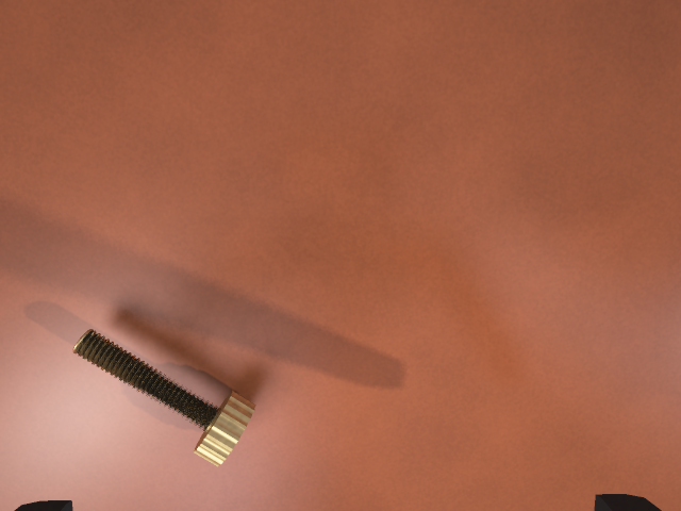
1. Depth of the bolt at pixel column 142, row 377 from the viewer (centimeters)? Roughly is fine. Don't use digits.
Ten centimetres.
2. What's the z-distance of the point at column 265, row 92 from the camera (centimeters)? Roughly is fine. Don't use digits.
Ten centimetres.
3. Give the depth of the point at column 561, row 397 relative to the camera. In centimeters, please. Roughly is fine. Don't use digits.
Eleven centimetres.
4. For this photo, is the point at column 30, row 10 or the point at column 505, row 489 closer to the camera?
The point at column 30, row 10.
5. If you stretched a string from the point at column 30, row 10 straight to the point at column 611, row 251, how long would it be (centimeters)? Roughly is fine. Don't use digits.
Thirteen centimetres.
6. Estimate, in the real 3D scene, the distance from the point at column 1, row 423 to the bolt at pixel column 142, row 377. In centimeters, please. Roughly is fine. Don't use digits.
Four centimetres.
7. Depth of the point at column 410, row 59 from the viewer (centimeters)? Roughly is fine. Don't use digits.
Ten centimetres.
